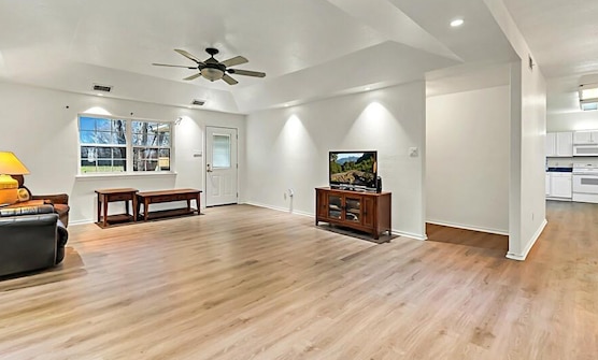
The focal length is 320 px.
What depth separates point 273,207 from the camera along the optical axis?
788 cm

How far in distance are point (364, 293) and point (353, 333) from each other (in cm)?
71

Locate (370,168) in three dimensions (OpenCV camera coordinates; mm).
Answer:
(1195, -192, 5393)

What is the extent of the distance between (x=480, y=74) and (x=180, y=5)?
3.92 m

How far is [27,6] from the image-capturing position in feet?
10.0

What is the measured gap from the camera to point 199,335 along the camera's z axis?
7.26ft

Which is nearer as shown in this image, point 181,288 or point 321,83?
point 181,288

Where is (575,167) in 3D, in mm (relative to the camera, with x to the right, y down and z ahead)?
(7869, -355, 9286)

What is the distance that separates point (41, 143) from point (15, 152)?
1.30 feet

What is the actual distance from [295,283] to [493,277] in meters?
2.07

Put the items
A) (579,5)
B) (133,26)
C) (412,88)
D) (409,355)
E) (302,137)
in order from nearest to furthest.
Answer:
(409,355)
(579,5)
(133,26)
(412,88)
(302,137)

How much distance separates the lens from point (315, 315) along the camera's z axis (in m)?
2.53

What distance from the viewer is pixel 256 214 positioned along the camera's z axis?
7.12 meters

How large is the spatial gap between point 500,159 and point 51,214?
20.9 feet

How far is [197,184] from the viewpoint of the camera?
25.6 ft

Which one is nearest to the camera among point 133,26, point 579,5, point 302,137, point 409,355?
point 409,355

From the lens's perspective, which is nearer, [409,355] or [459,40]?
[409,355]

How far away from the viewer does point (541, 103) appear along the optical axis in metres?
5.26

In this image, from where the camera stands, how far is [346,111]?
6.10m

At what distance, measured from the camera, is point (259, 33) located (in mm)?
4005

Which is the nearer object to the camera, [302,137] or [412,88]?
[412,88]

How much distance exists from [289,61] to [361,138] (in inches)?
72.1

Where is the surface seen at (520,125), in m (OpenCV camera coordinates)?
(2.65, -0.65, 3.92)
